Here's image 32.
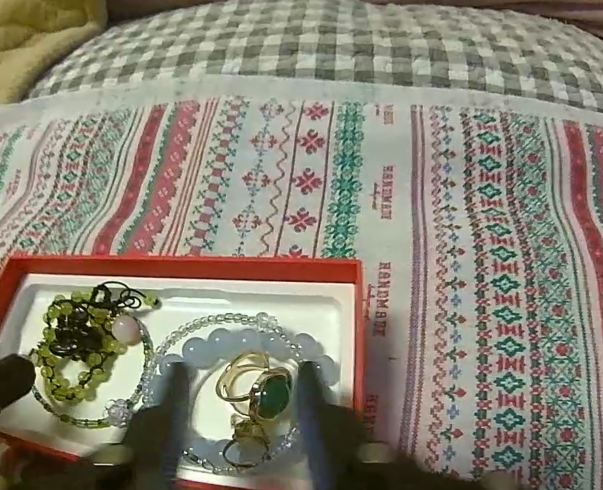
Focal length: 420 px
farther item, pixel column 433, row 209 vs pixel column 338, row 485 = Pixel column 433, row 209.
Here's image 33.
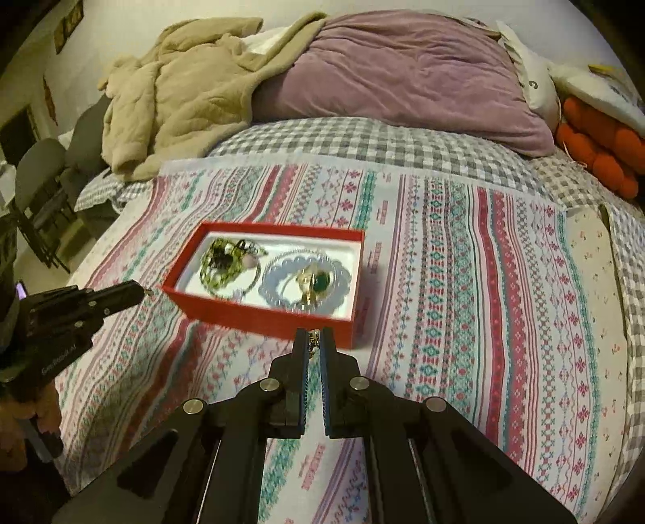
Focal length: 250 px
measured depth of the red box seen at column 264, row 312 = 7.4 in.
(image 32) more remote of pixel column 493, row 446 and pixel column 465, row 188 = Pixel column 465, row 188.
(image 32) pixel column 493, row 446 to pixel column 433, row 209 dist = 5.6 in.
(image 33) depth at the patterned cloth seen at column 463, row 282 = 9.2 in.
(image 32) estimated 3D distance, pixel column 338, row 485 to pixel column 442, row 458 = 4.6 in.
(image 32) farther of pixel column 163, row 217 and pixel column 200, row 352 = Pixel column 163, row 217.
